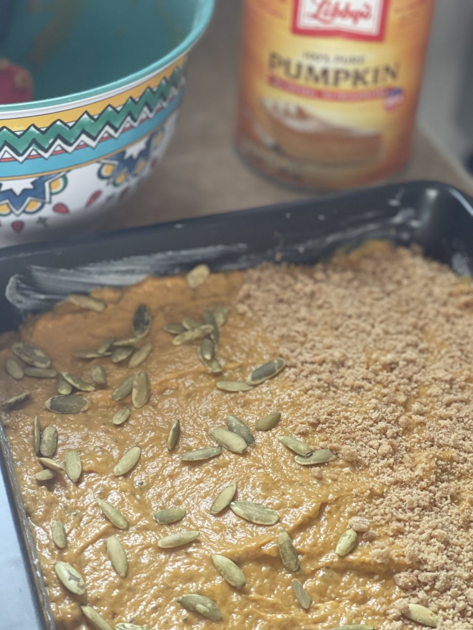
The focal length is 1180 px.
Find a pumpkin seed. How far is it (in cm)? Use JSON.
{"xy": [254, 512], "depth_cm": 30.5}
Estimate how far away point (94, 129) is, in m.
0.34
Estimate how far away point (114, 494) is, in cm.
30.9
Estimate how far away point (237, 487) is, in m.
0.31
